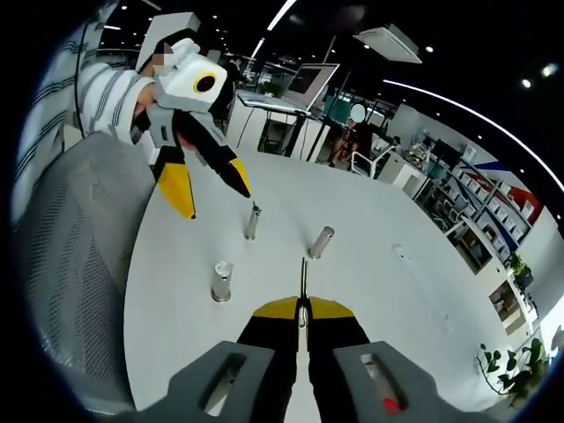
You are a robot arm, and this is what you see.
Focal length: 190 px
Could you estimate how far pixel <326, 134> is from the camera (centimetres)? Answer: 217.6
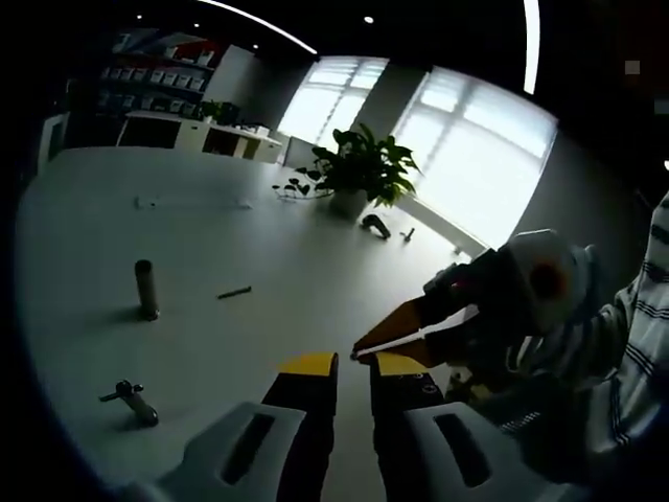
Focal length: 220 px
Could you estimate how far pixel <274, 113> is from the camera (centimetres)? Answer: 353.6
